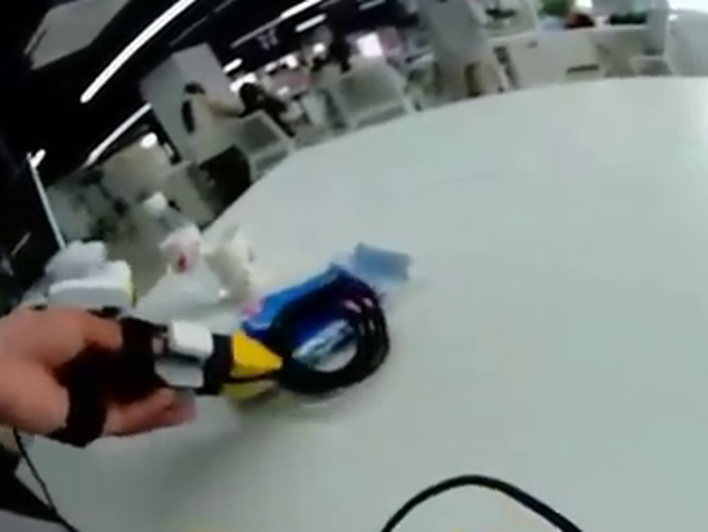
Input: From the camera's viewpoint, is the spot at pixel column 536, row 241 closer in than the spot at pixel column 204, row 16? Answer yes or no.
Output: yes
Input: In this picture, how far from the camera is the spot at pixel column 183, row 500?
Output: roughly 270 mm
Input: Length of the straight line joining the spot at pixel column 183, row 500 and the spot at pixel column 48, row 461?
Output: roughly 332 mm
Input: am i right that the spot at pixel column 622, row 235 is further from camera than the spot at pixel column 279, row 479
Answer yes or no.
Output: yes
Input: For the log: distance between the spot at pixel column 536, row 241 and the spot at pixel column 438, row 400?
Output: roughly 205 mm
